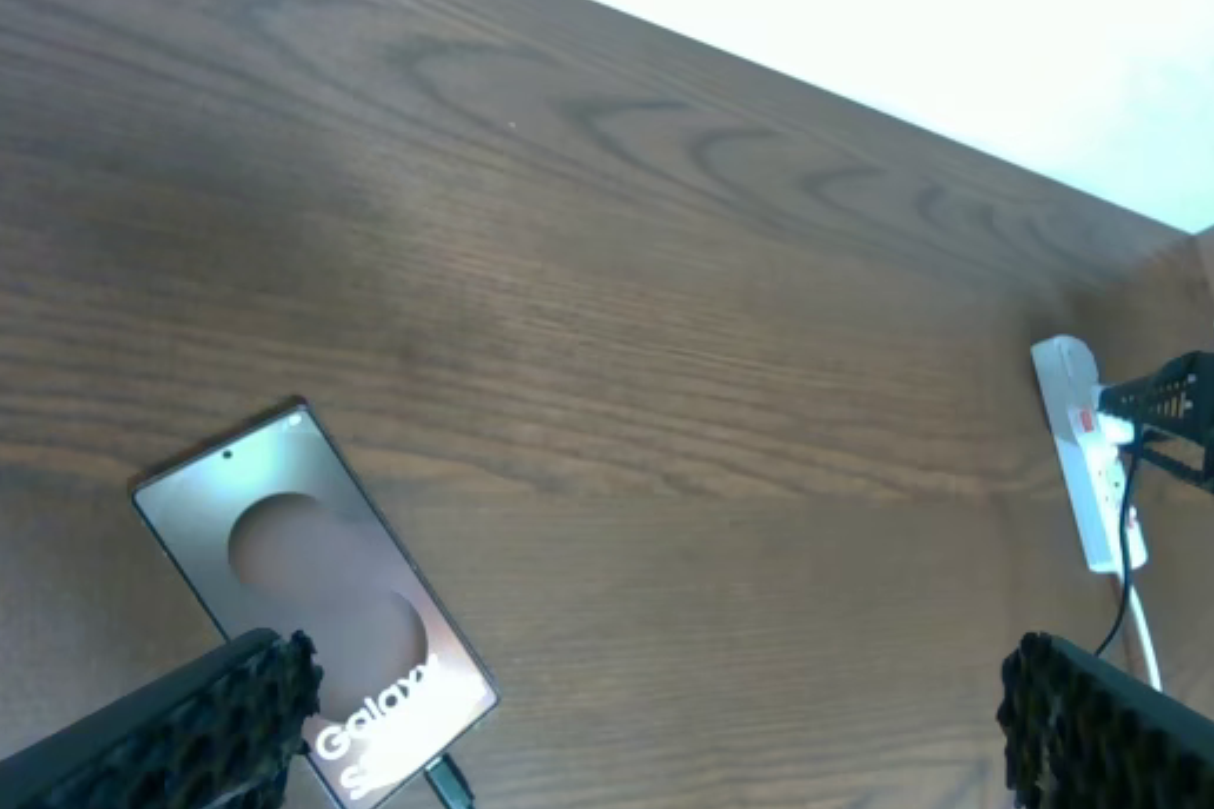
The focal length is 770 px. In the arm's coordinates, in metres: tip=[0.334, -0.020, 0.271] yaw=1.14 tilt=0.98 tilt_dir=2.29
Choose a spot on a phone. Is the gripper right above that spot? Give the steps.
Phone: pixel (259, 511)
Spot straight below the gripper: (311, 708)
Offset right in the picture ≈ -0.034 m
Offset up in the picture ≈ 0.076 m
Picture right, in the arm's axes = (cos(yaw), sin(yaw)) = (cos(1.14), sin(1.14)) = (0.418, 0.909)
Picture up, in the arm's axes = (-sin(yaw), cos(yaw)) = (-0.909, 0.418)
Move = offset right · picture right + offset up · picture up = -0.034 · (0.418, 0.909) + 0.076 · (-0.909, 0.418) = (-0.083, 0.001) m
Goal = tip + move = (0.334, -0.020) + (-0.083, 0.001) = (0.251, -0.019) m
Length of the move = √((-0.083)² + 0.001²) = 0.083 m
Lined up (within 0.02 m)? 0.083 ≥ 0.02, so no
